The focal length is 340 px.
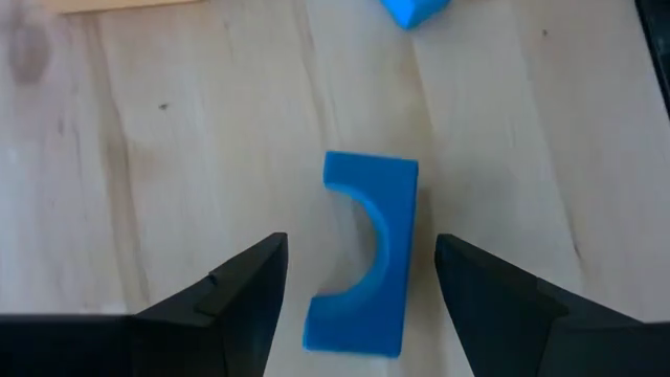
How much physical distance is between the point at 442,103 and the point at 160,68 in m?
0.113

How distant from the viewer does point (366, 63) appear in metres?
0.134

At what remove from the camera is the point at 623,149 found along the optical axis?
0.132 m

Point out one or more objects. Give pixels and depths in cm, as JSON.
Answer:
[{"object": "blue arch block", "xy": [396, 247], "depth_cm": 10.5}]

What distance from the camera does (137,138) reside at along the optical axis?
0.132 meters

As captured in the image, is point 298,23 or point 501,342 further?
point 298,23

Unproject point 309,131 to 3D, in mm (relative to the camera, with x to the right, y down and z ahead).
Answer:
(-11, -23, 132)

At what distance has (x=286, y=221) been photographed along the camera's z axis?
129mm

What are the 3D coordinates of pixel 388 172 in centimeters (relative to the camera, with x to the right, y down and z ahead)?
(1.6, -0.6, 10.8)

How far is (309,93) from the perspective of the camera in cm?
13.3

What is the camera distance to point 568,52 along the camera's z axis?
0.135 m

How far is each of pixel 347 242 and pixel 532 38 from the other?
0.110 meters

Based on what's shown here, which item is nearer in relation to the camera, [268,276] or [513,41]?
[268,276]

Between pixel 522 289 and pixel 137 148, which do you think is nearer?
pixel 522 289

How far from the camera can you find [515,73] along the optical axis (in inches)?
5.28

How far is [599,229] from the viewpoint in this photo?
0.129 meters

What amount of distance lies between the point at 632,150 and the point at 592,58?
4.0cm
